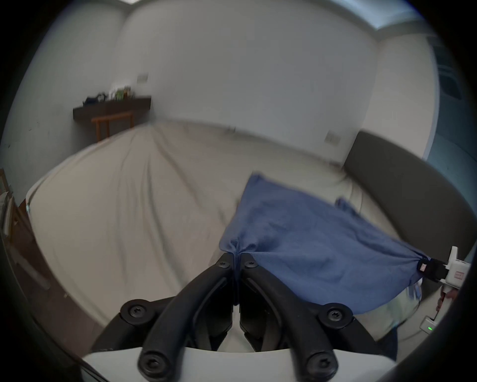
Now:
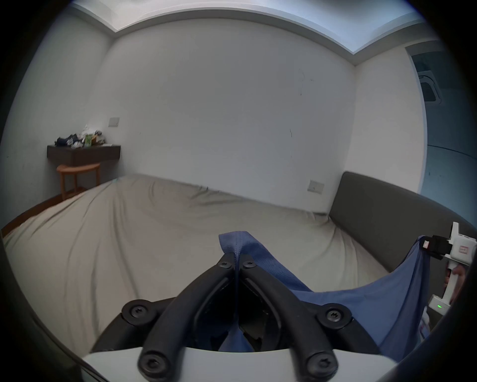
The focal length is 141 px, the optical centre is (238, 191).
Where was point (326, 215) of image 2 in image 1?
[341, 165]
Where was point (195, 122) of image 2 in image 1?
[225, 72]
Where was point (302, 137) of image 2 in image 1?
[322, 92]
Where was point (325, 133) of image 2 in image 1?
[343, 92]
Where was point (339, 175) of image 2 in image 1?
[355, 132]
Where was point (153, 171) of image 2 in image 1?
[185, 115]
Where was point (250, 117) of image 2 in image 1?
[275, 70]
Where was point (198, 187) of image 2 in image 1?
[226, 128]
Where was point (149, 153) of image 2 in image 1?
[182, 100]
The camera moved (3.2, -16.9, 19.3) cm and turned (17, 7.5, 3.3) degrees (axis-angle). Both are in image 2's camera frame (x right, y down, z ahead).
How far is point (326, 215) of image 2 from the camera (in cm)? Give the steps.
Same point in image 1: (341, 165)
Lens distortion: too large to triangulate
Depth by eye ≈ 127.1 cm
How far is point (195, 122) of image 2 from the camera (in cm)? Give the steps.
Same point in image 1: (225, 72)
Lens distortion: too large to triangulate
Depth by eye ≈ 105.1 cm
